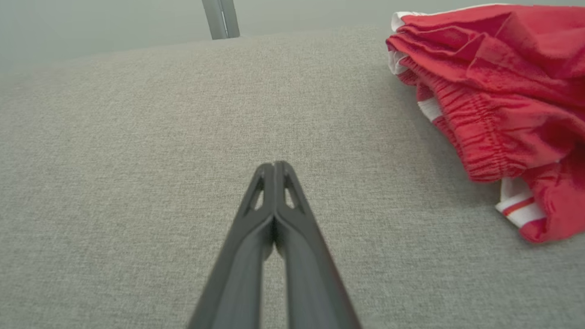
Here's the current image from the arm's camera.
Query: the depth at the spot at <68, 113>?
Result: 28.1 centimetres
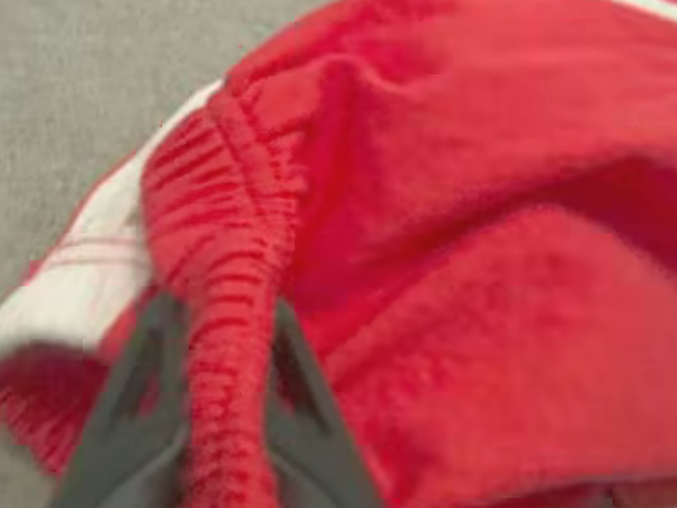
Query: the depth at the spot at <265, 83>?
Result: 13.6 centimetres
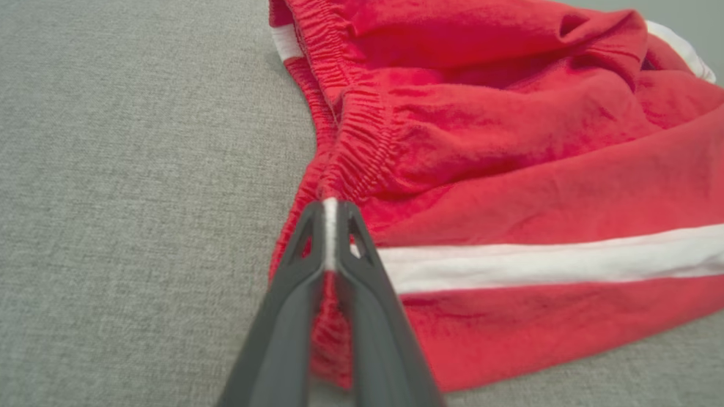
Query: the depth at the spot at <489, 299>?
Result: 11.7 centimetres
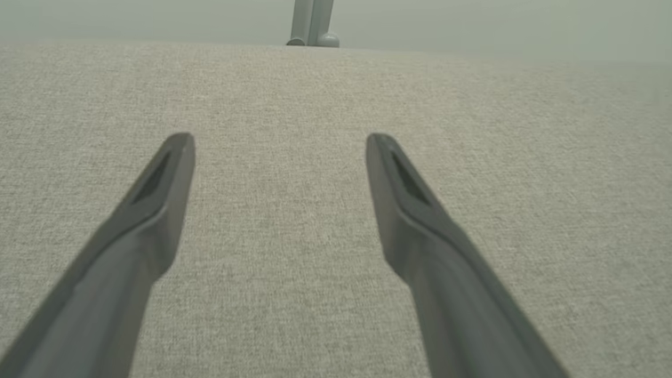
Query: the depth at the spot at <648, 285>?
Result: 24.7 centimetres
